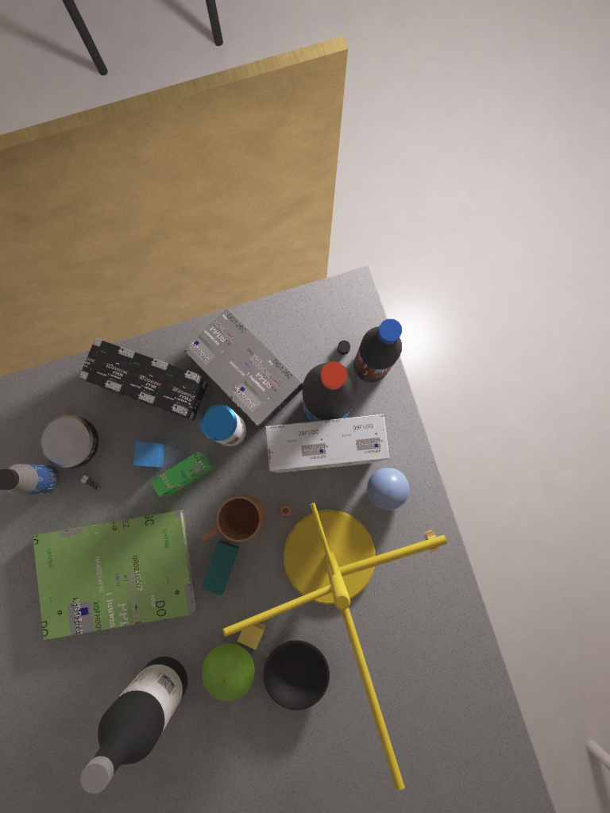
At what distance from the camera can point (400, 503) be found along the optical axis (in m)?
0.900

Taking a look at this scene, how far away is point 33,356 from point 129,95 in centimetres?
91.8

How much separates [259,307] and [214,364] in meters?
0.142

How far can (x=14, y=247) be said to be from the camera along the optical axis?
99.7 centimetres

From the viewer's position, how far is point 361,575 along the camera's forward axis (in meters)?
0.923

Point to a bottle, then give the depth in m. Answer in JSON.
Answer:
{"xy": [329, 392], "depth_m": 0.715}

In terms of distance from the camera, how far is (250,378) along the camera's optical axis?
3.004 feet

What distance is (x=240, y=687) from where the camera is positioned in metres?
0.853

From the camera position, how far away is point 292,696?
901 millimetres

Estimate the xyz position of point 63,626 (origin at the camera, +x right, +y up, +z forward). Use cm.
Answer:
(-37.6, -34.2, 90.3)

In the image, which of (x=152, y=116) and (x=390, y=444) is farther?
(x=390, y=444)

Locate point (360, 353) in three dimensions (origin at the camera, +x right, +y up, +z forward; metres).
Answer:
(0.083, 0.078, 0.856)

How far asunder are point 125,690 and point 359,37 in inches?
76.63

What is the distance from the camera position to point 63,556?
917mm

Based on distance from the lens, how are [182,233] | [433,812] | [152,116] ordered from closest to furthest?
[152,116] → [433,812] → [182,233]

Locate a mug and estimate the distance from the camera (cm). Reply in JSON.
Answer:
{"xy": [238, 518], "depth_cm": 94.5}

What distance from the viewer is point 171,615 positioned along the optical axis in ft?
2.968

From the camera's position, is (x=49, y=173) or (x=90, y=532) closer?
(x=49, y=173)

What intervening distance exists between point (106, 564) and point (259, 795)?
0.427 metres
